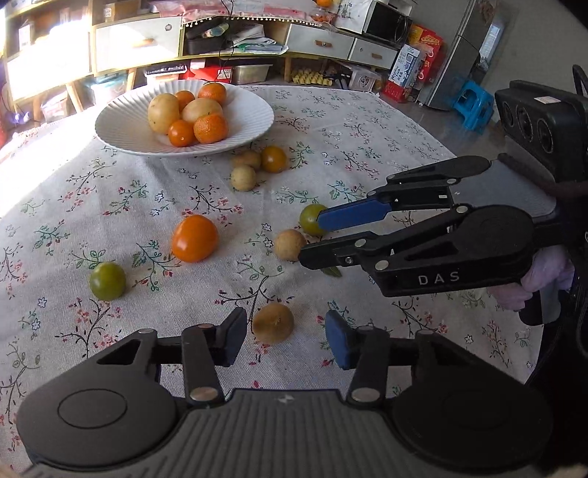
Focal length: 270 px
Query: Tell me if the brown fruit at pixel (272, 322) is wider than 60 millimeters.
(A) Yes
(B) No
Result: B
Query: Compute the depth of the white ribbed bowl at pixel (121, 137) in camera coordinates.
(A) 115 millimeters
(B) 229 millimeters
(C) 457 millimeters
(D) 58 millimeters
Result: B
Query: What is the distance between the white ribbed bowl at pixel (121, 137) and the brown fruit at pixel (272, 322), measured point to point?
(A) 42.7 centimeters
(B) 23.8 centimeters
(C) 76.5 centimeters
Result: B
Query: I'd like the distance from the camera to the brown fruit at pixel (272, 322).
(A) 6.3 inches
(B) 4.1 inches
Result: A
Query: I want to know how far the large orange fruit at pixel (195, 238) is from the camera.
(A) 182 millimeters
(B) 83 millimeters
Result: A
